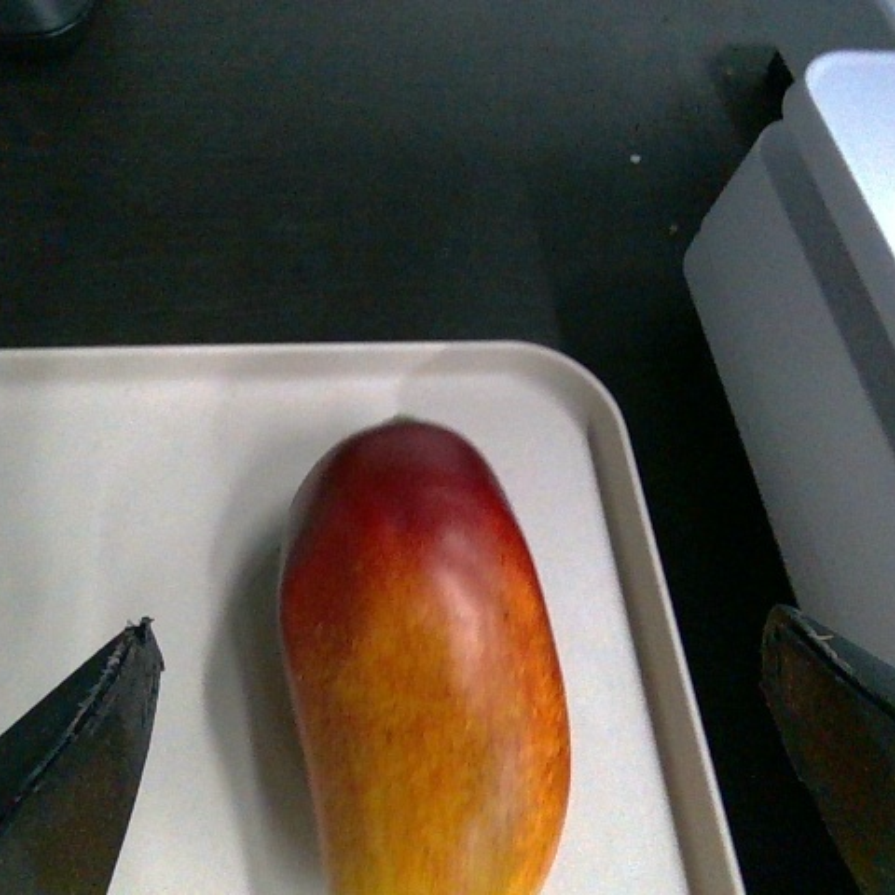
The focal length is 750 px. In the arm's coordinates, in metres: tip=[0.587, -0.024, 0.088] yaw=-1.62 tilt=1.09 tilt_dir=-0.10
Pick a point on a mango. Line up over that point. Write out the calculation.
Mango: pixel (424, 679)
Going straight down, the gripper lands at: (421, 714)
Offset right in the image ≈ 0.001 m
Offset up in the image ≈ 0.006 m
Image right, in the arm's axes = (cos(yaw), sin(yaw)) = (cos(-1.62), sin(-1.62)) = (-0.049, -0.999)
Image up, in the arm's axes = (-sin(yaw), cos(yaw)) = (0.999, -0.049)
Move = offset right × image right + offset up × image up = 0.001 × (-0.049, -0.999) + 0.006 × (0.999, -0.049) = (0.006, -0.001) m
Target = tip + move = (0.587, -0.024) + (0.006, -0.001) = (0.593, -0.025) m
Length of the move = √(0.006² + (-0.001)²) = 0.006 m
Lined up to begin with (within 0.02 m)? 0.006 < 0.02, so yes
